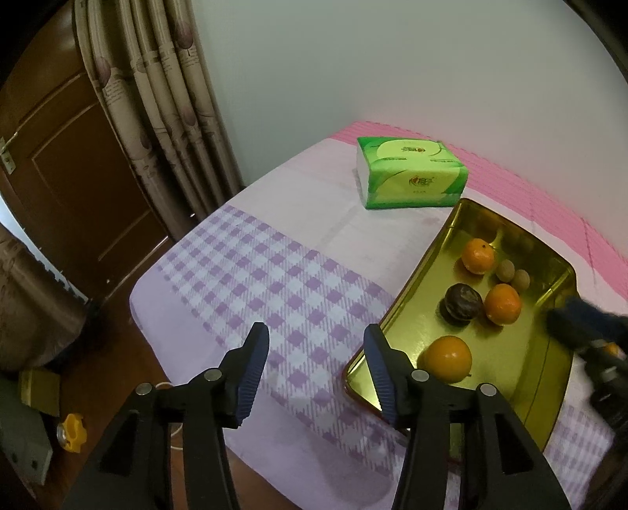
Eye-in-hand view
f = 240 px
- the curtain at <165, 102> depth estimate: 24.1 inches
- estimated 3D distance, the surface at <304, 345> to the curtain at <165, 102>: 37.9 inches
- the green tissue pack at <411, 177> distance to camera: 10.0 inches
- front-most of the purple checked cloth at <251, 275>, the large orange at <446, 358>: the large orange
